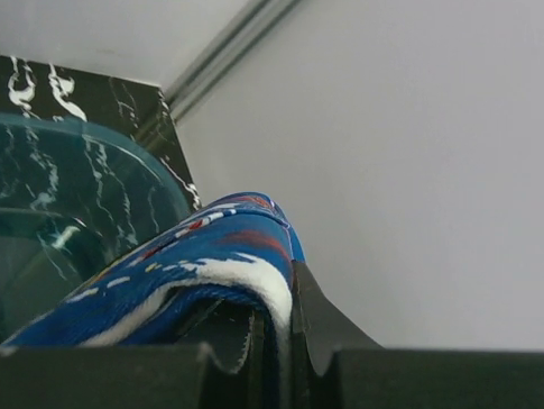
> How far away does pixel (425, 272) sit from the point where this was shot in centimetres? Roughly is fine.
36
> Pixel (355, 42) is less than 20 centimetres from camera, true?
no
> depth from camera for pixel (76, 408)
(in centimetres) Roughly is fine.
3
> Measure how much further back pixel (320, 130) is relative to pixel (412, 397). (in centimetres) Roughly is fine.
39
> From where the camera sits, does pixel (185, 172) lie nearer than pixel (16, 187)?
no
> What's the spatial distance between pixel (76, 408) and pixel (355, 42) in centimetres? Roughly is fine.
40
